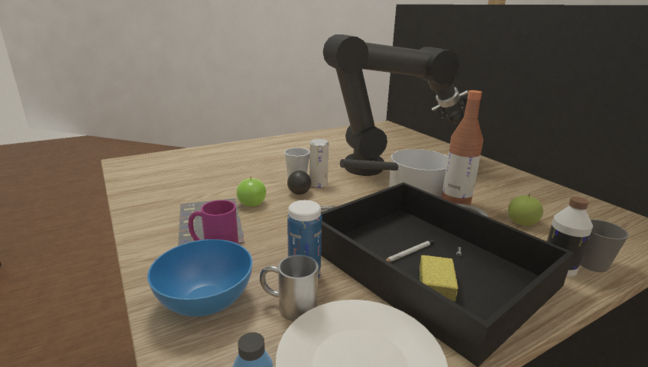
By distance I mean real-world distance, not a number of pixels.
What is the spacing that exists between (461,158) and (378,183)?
281mm

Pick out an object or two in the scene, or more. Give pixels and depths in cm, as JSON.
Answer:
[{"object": "can", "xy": [319, 163], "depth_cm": 109.9}, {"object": "pen", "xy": [409, 251], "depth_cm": 82.9}, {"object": "ball", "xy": [299, 182], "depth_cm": 105.4}, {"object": "bowl", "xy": [200, 276], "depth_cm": 73.2}]

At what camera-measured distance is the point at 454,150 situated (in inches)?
38.36

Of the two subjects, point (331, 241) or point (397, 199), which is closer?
point (331, 241)

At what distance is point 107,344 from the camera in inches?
67.71

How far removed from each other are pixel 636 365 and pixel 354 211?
3.087 ft

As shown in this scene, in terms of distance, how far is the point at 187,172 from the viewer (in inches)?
48.12

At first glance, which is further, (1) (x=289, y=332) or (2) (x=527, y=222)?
(2) (x=527, y=222)

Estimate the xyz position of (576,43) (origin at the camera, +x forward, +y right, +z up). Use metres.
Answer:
(1.088, 0.694, 0.383)

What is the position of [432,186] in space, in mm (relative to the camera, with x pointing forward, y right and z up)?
(1048, 286, -7)

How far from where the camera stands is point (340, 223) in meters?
0.882

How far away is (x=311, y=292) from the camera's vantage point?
0.637 m

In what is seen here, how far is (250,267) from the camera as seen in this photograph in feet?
2.174

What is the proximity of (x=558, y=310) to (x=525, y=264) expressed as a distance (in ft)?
0.382

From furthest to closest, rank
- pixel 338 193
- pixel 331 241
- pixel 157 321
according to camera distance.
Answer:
pixel 338 193
pixel 331 241
pixel 157 321

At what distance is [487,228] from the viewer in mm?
837

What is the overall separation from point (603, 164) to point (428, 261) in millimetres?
690

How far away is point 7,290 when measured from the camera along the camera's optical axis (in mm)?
2023
